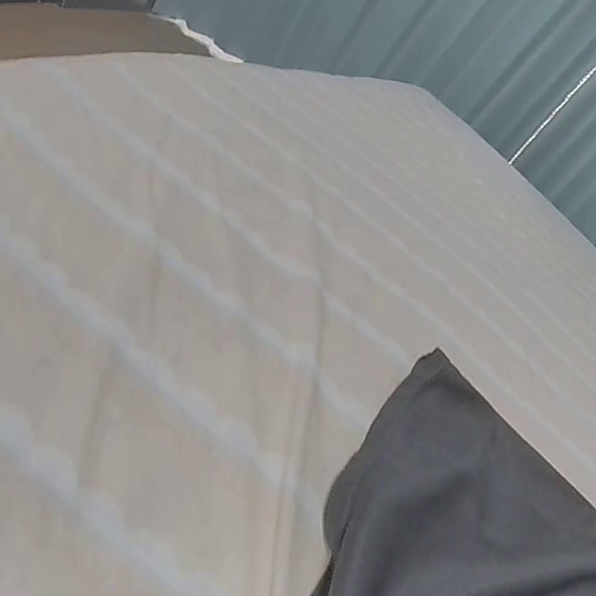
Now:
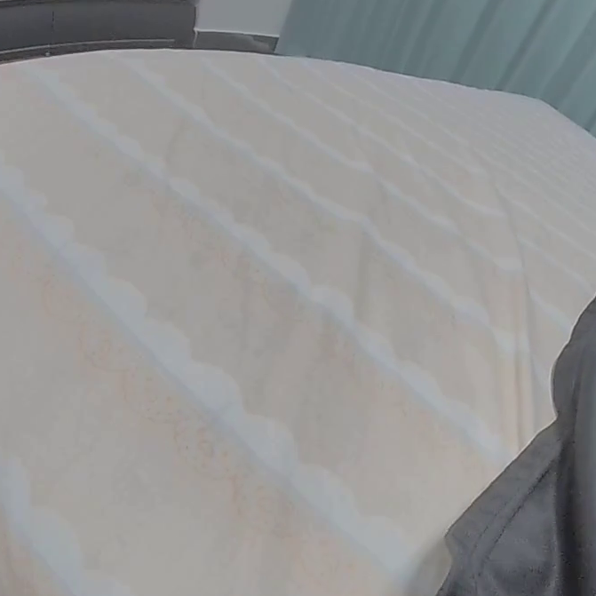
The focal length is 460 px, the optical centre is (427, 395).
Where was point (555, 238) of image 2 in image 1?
[378, 291]
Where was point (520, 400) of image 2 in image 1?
[276, 552]
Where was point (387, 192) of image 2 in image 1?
[162, 265]
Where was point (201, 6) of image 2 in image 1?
out of view
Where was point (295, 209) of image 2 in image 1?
[33, 320]
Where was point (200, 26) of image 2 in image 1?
out of view
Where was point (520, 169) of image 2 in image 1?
[361, 191]
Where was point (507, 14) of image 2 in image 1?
out of view
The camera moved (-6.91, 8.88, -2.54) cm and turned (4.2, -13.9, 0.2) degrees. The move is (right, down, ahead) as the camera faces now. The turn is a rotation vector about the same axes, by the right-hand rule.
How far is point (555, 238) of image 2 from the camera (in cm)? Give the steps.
In image 1: (378, 291)
Lens distortion: too large to triangulate
Depth by eye ≈ 41.7 cm
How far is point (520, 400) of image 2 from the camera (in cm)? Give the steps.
In image 1: (276, 552)
Lens distortion: too large to triangulate
Depth by eye ≈ 23.7 cm
